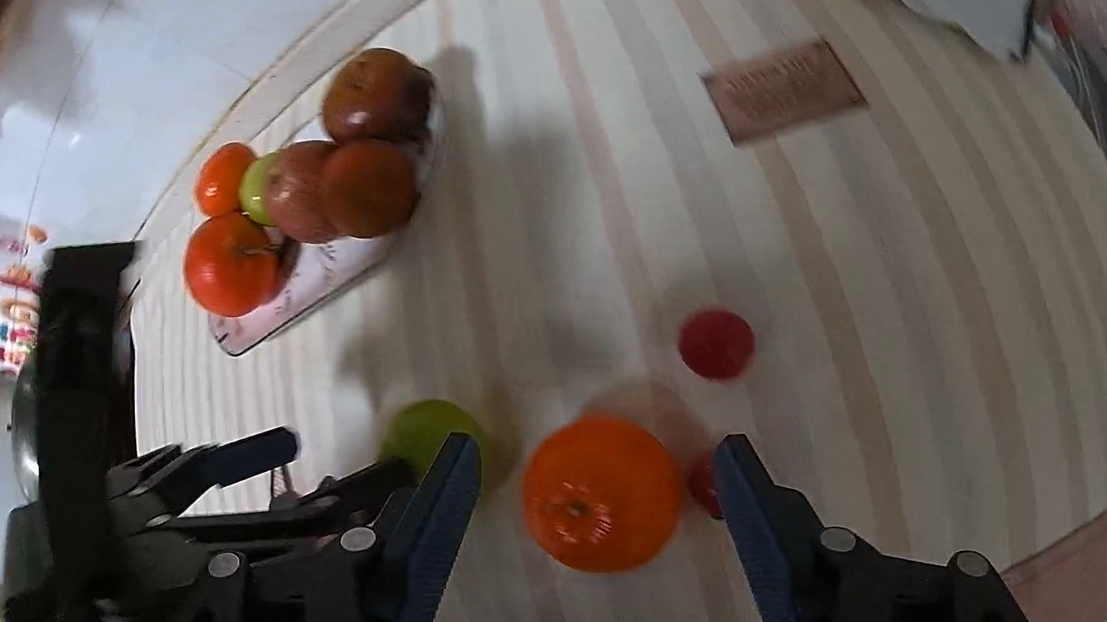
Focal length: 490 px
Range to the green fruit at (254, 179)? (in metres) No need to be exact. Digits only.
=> 0.27
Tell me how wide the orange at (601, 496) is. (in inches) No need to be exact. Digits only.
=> 2
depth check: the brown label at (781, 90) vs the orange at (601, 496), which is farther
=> brown label
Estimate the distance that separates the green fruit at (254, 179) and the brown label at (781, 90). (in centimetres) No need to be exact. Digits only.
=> 33
